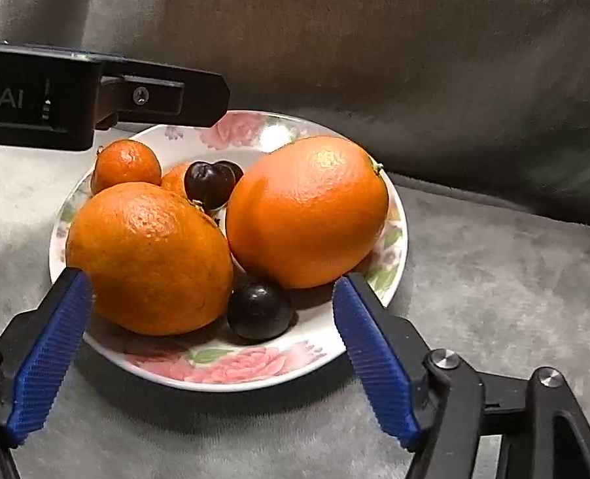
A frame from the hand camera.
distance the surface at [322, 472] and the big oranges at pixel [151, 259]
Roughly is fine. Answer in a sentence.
It's about 110 mm.
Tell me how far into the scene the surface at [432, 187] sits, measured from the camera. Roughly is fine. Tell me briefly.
258 mm, roughly.
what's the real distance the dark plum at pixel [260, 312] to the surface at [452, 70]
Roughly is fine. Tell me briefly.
About 165 mm, straight-line.
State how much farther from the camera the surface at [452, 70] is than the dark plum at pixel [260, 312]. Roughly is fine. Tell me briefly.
Around 39 mm, I think.
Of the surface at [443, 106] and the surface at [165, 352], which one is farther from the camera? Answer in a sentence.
The surface at [443, 106] is further.
